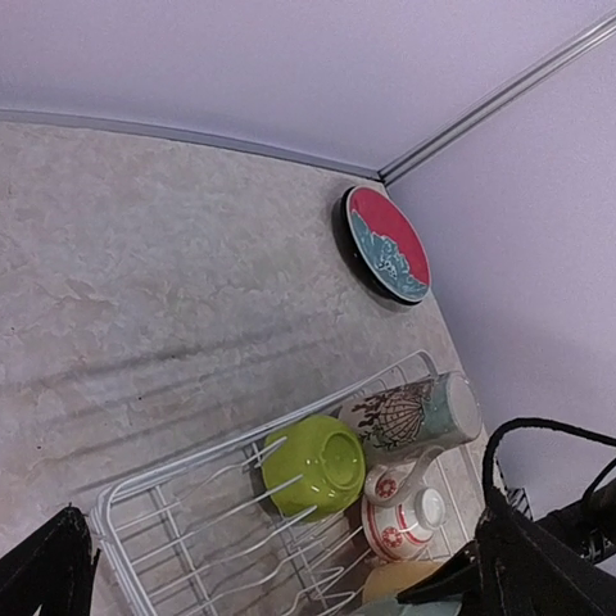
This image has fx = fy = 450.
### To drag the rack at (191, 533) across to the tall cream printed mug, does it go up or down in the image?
up

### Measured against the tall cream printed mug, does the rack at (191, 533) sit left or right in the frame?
left

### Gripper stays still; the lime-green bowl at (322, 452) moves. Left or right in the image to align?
left

